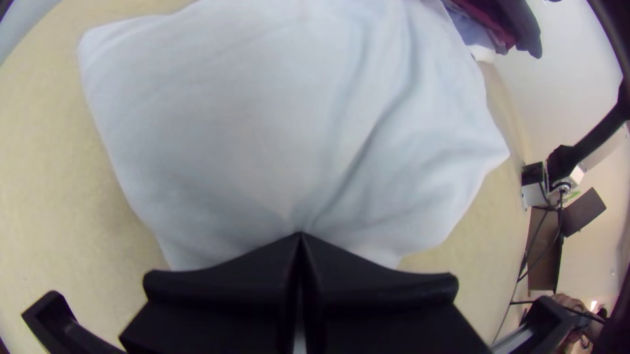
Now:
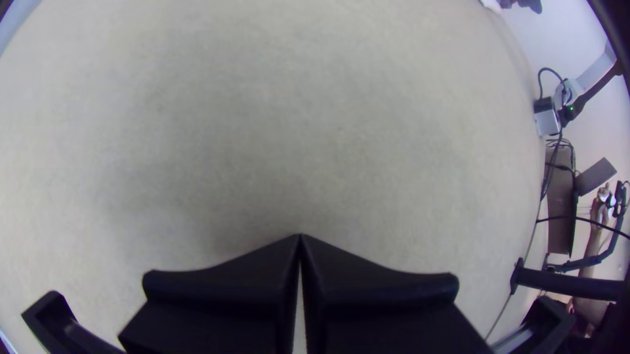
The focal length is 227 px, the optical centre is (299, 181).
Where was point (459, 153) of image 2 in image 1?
hidden
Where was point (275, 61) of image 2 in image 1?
hidden
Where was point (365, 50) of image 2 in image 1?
hidden
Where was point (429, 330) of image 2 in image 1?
on the gripper
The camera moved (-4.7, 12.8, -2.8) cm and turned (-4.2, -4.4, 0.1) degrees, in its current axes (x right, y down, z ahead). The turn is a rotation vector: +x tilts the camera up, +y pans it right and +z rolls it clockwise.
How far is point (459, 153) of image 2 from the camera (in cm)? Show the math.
Match in image 1: hidden, so can't triangulate
Estimated depth ≈ 15.7 cm
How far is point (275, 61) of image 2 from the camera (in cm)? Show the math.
Match in image 1: hidden, so can't triangulate
Estimated depth ≈ 11.8 cm
